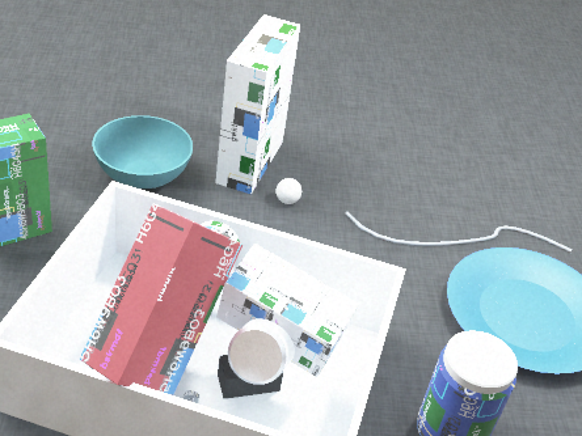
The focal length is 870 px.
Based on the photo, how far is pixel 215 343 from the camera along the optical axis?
1114 mm

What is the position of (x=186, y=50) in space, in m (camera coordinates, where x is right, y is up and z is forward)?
(-0.197, 0.318, 1.652)

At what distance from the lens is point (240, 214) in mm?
1315

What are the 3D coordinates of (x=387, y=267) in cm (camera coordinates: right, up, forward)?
(12.1, -6.3, 109.0)

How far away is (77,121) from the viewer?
56.66 inches

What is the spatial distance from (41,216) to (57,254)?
19.0cm

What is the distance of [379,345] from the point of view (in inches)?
38.99

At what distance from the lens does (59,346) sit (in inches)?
42.49

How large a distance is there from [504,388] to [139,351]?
0.396 meters

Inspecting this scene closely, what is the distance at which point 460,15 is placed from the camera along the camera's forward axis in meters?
1.917

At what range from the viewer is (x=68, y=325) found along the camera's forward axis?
1106 millimetres

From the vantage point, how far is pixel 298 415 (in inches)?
41.15

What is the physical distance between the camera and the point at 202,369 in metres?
1.079

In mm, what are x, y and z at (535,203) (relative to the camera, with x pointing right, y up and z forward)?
(404, 24, 1430)
